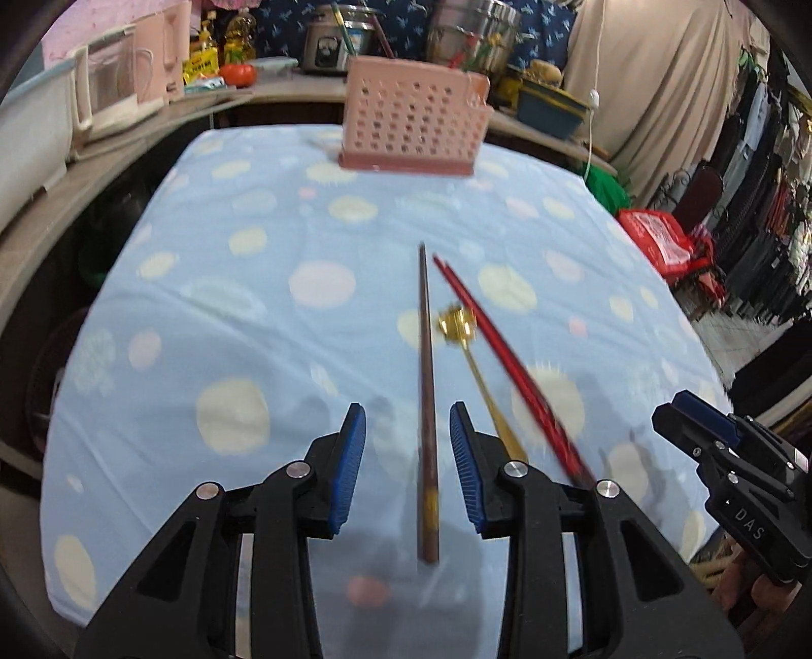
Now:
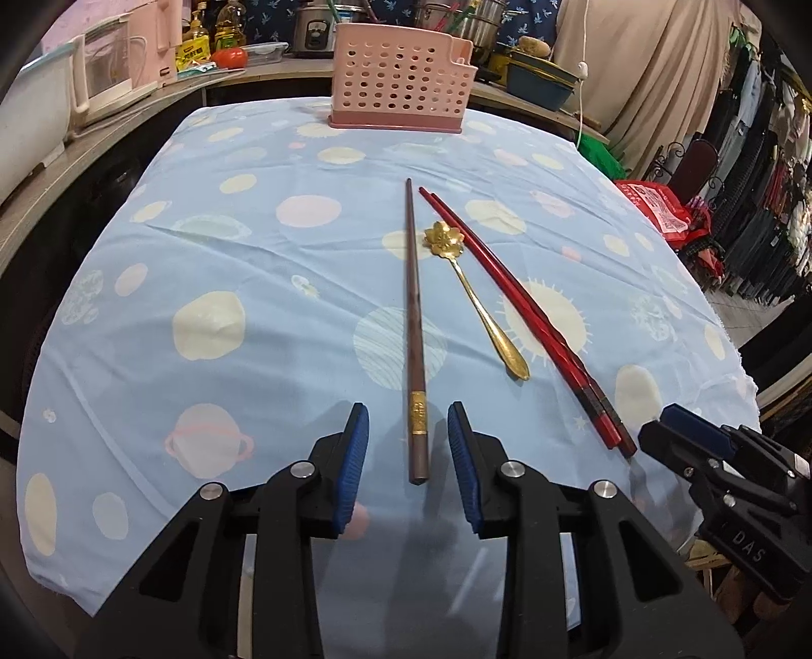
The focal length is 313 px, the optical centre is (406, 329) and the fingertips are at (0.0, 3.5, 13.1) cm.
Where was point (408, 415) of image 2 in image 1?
[422, 510]
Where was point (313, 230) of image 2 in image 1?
[328, 312]
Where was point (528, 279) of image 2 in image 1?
[535, 362]
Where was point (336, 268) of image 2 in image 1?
[353, 358]
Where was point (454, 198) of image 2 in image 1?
[467, 267]
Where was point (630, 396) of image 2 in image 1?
[621, 472]
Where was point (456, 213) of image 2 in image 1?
[469, 288]
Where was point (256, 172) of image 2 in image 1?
[266, 226]
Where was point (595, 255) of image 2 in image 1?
[600, 325]
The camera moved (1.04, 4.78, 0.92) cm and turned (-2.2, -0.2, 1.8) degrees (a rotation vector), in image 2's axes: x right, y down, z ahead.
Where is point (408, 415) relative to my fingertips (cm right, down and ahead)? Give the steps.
Same point in image 1: (422, 510)
Lens distortion: too large to triangulate
Depth by eye ≈ 13.3 cm
Right of the camera = (x - centre x) * depth / focal length = (408 - 406) * 13.3 / 313 = 0.1 cm
Down from the camera = (y - centre y) * depth / focal length = (415 - 329) * 13.3 / 313 = 3.7 cm
From the fingertips = (right, down, depth) - fingertips = (0.1, 3.7, 13.3) - (0.0, 3.5, 13.1) = (0.1, 0.2, 0.2) cm
Would the fingertips close on that exact spot? yes
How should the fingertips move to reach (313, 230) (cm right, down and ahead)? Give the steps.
Same point in image 1: (328, 312)
Lens distortion: too large to triangulate
Depth by eye ≈ 19.6 cm
Right of the camera ≈ -6.2 cm
Down from the camera ≈ -6.6 cm
From the fingertips = (right, down, depth) - fingertips = (-6.2, -6.6, 19.6) - (0.0, 3.5, 13.1) = (-6.2, -10.1, 6.5) cm
Would the fingertips close on that exact spot? no
